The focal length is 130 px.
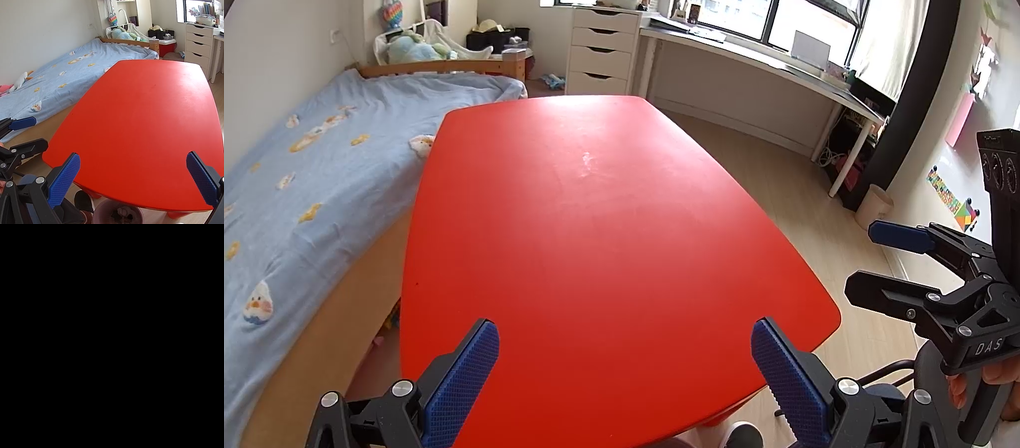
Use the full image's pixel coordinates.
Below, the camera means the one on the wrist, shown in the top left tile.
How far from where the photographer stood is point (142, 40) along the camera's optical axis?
4.887 ft

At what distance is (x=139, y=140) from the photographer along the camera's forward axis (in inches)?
12.69

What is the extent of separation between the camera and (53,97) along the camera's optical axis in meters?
0.729

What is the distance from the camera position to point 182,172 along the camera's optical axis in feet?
0.738

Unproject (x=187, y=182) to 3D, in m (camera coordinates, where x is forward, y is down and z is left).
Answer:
(0.205, 0.149, -0.153)

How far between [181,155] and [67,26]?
1914 mm

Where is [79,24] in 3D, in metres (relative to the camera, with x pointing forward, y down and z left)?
(1.471, -1.246, 0.521)

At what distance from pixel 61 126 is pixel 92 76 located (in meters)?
0.468

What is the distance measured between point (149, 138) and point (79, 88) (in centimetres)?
58.7

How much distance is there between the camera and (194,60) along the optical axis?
1181 millimetres

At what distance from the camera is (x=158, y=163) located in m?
0.260

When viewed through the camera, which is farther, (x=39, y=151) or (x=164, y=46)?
(x=164, y=46)

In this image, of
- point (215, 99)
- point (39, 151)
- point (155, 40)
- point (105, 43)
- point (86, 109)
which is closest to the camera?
point (39, 151)

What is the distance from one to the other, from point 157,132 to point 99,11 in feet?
5.866

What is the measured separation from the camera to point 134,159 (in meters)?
0.286

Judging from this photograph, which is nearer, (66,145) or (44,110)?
(66,145)

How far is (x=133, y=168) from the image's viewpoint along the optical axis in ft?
0.877

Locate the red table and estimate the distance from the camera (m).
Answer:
[149,115], 0.377 m
